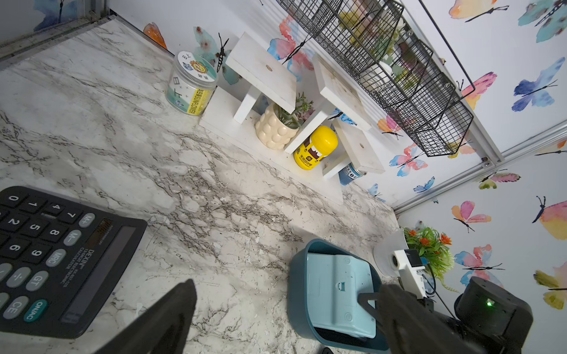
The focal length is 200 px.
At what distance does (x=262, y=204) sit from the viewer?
0.45 meters

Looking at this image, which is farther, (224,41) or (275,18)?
(224,41)

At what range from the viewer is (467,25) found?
0.46 metres

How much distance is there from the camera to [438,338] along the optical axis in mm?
60

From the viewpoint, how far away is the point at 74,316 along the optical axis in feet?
0.64

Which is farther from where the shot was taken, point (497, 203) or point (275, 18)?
point (497, 203)

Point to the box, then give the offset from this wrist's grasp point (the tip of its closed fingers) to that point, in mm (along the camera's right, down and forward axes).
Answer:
[296,291], offset (18, 135, 260)

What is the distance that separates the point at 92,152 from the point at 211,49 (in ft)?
1.19

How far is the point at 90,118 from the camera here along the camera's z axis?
314 millimetres

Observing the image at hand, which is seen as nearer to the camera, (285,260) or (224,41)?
(285,260)

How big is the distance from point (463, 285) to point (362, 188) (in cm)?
43.8

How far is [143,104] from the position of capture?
1.248 ft

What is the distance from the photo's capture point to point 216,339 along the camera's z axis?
0.908 feet

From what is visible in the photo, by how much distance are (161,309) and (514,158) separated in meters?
1.02

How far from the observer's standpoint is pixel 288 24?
1.547ft

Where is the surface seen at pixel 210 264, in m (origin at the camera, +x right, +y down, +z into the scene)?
(-0.122, 0.126, 0.318)

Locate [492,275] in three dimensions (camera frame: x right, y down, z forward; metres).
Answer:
(0.651, 0.282, 0.625)

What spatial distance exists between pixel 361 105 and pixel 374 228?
16.90 inches
